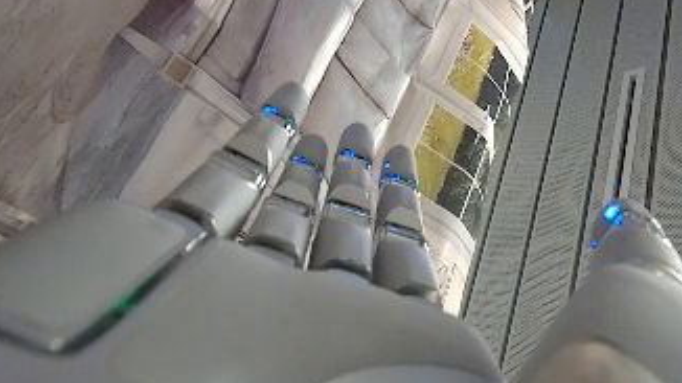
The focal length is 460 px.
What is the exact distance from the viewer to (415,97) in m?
0.804

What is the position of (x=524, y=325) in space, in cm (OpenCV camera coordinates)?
(58.1, 38.8, 140.5)

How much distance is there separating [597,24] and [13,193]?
6.917ft

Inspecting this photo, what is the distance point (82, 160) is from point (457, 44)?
0.631 metres

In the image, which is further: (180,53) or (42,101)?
(180,53)

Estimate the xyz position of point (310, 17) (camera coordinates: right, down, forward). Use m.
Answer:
(-0.039, -0.231, 0.665)

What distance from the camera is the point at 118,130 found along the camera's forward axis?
0.483 m

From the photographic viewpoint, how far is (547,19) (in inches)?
82.72

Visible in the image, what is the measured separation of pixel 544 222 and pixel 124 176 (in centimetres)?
140.0

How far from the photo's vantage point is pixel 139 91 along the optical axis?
19.40 inches

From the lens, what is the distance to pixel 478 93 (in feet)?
2.725

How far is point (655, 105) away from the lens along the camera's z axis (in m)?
1.467

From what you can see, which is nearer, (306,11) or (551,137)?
(306,11)

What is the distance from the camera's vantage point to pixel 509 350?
1394 millimetres

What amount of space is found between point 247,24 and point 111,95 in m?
0.167

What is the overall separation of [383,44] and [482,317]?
3.411 feet

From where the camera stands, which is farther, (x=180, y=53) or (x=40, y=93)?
(x=180, y=53)

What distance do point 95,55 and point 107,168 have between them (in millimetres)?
100

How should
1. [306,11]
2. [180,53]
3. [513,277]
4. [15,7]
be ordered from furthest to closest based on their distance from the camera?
[513,277] > [306,11] > [180,53] > [15,7]

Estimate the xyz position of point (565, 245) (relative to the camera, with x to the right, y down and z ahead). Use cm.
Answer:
(74.3, 16.6, 143.5)

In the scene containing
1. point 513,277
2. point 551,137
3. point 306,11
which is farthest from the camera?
point 551,137

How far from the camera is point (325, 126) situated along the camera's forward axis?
68.6 cm

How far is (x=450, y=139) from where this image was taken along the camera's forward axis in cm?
80.0
